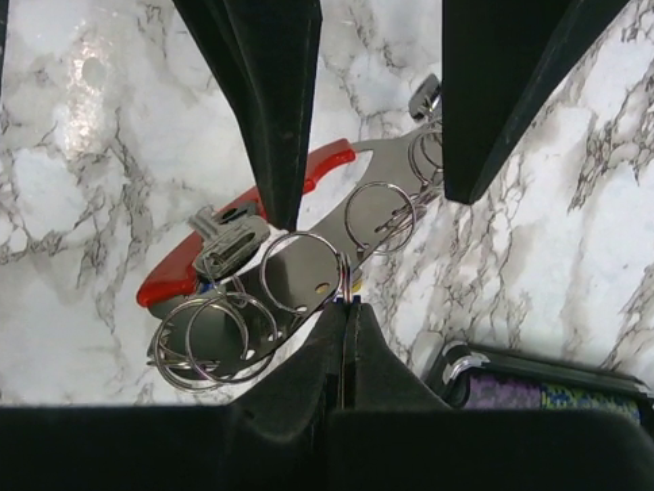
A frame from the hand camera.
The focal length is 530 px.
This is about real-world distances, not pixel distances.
d(point (587, 287), point (218, 118)):
31.4 cm
straight-line distance point (541, 290) to point (614, 246):
6.7 cm
point (470, 333) distance from point (568, 195):
13.3 cm
